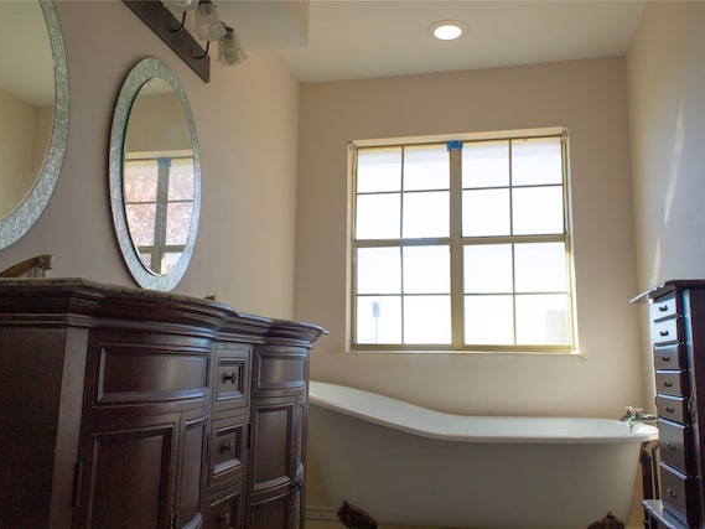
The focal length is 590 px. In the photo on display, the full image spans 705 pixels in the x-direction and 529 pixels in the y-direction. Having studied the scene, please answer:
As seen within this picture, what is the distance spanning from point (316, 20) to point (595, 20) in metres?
1.47

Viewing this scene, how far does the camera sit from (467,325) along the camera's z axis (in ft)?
11.6

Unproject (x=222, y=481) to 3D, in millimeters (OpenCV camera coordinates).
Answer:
(-327, 546, 1497)

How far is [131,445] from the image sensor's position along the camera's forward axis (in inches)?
41.9

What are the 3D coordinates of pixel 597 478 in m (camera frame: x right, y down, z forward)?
(1.04, 0.91, 2.47)

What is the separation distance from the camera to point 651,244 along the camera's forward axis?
2.98 m

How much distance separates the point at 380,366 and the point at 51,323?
2.68 m

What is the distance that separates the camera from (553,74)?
139 inches

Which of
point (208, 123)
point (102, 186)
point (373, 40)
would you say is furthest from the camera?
point (373, 40)

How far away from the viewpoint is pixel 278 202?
11.4 feet

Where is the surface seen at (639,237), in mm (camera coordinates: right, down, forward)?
(1580, -150, 3202)

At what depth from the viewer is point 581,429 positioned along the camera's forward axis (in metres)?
2.90

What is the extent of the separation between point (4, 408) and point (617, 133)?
11.1 feet

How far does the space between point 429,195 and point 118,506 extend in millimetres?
2965

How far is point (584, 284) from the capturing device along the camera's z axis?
3.32m

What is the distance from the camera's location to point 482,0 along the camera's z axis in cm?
294

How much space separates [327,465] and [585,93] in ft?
8.42

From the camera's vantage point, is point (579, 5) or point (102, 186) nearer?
point (102, 186)

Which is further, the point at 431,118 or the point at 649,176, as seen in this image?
the point at 431,118

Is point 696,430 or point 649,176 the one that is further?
point 649,176

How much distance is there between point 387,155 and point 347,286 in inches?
35.4

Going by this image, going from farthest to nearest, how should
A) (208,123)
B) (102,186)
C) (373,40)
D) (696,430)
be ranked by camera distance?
(373,40), (208,123), (102,186), (696,430)

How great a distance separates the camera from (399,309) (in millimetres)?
3632
